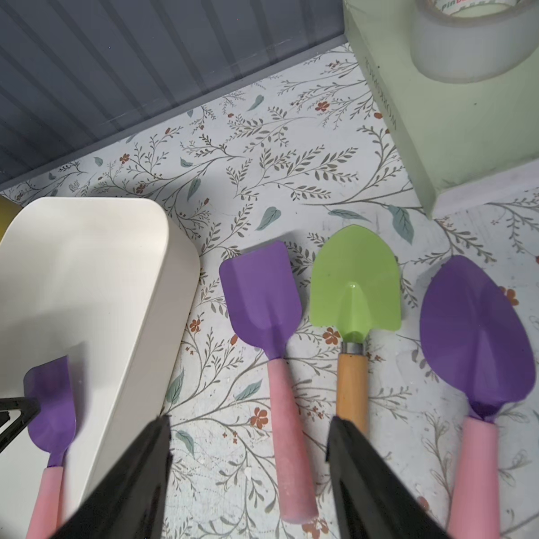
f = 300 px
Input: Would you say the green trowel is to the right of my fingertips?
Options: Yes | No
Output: Yes
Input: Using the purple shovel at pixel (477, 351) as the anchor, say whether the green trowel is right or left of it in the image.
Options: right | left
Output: left
